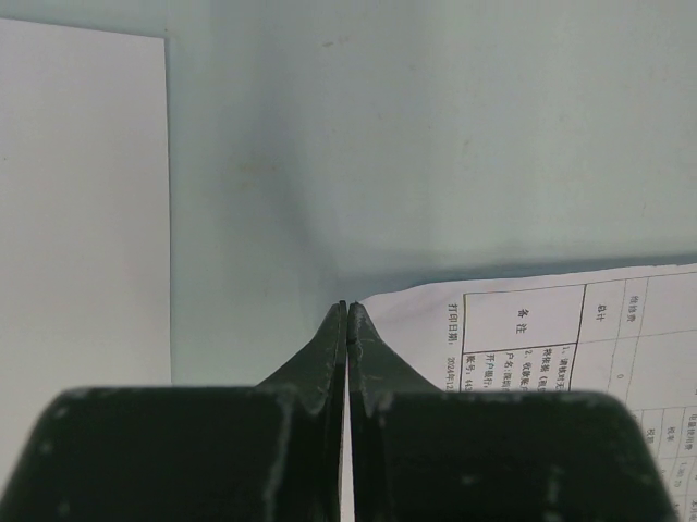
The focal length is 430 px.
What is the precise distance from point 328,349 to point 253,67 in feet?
0.327

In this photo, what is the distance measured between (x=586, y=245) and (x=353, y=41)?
11.4 cm

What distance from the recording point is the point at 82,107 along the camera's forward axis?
13.9 centimetres

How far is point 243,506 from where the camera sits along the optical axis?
0.026 metres

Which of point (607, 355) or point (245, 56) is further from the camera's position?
point (607, 355)

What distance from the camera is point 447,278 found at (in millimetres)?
161

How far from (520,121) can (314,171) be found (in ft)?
0.245

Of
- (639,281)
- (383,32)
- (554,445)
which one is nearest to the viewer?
(554,445)

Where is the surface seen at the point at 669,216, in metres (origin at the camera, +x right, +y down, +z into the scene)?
(0.116, -0.017, 0.158)

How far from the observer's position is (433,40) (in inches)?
5.48

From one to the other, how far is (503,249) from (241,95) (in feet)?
0.362

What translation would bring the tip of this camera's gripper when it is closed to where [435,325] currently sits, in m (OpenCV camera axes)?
(0.030, 0.008, 0.016)

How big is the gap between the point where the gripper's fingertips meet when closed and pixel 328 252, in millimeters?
25

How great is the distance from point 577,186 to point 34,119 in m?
0.196

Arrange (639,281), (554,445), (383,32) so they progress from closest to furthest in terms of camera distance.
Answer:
1. (554,445)
2. (383,32)
3. (639,281)

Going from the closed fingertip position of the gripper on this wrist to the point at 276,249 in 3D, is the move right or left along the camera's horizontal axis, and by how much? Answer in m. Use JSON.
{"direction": "left", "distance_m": 0.031}

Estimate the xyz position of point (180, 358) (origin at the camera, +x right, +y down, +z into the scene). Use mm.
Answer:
(-75, 40, 166)

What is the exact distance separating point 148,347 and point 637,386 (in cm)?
20.5

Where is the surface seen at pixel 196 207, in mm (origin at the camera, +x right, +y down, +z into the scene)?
(-61, -20, 150)

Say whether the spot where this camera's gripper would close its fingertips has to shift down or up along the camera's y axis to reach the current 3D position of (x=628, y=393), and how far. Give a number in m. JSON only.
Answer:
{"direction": "down", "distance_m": 0.040}

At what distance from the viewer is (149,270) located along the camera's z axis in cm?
15.6

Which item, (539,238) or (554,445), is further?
(539,238)

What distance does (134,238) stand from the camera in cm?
15.2

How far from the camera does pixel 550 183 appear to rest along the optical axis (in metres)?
0.153

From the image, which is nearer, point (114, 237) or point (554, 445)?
point (554, 445)

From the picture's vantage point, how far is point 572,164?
0.497 feet

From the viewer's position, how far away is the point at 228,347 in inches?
6.50
